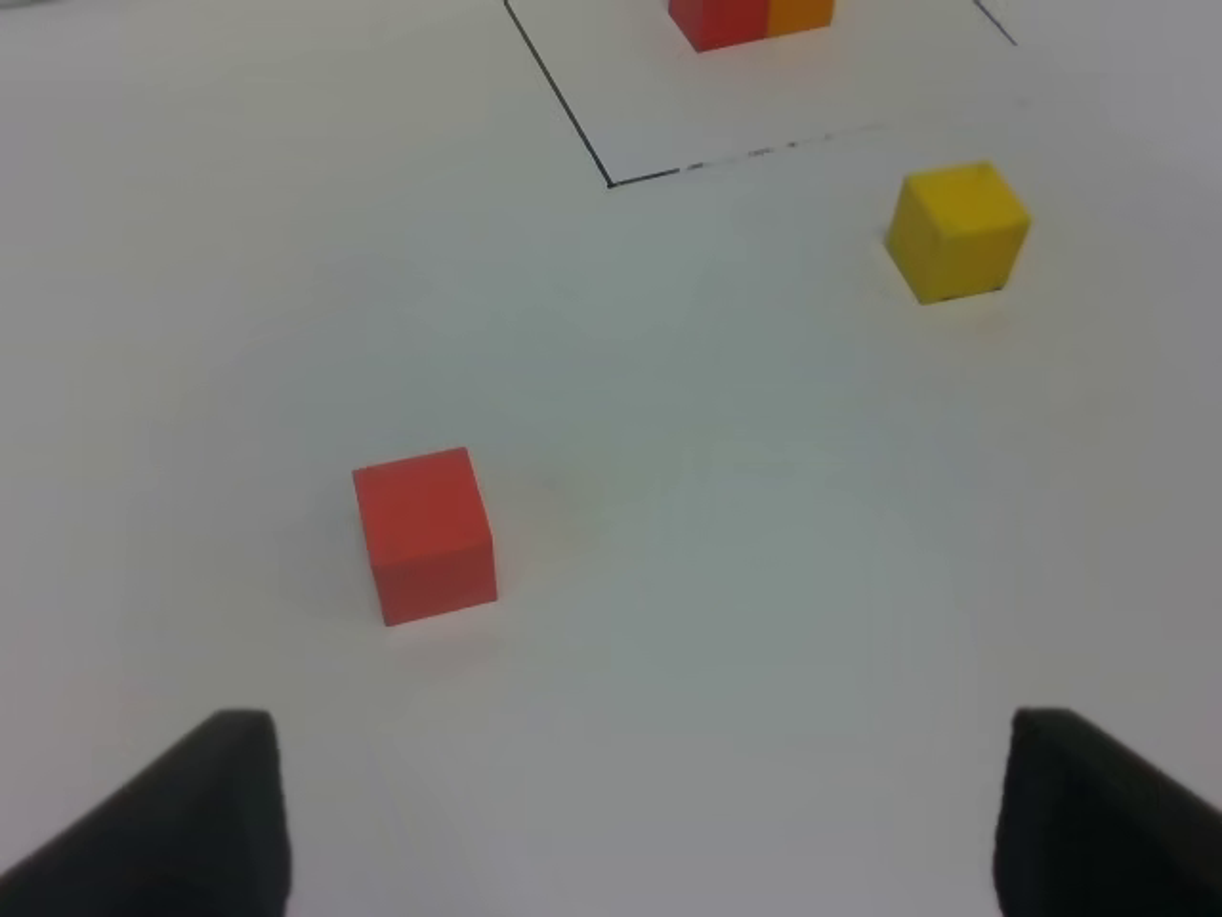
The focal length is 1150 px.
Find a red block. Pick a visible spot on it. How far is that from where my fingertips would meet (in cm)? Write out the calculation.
Where the fingertips would meet: at (653, 748), depth: about 12.4 cm
Red block: at (422, 507), depth: about 38.6 cm
Ahead = object depth - fingertip depth = 38.6 - 12.4 = 26.2 cm
Right of the fingertips: about -7.0 cm
Down from the fingertips: about -1.6 cm
Straight-line distance = sqrt(ahead^2 + right^2 + down^2) = sqrt(26.2^2 + (-7.0)^2 + (-1.6)^2) = 27.2 cm
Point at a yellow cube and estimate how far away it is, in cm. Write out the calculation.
Pixel: (961, 224)
Edges: (889, 245), (1029, 219)
Span in the image = sqrt((1029 - 889)^2 + (245 - 219)^2) = 142 px
True span: about 6.2 cm
Depth = focal length * true span / span in the image = 1150 * 6.2 / 142 = 50.2 cm
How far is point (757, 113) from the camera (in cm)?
58.0
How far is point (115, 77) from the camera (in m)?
0.581
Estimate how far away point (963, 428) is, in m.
0.464
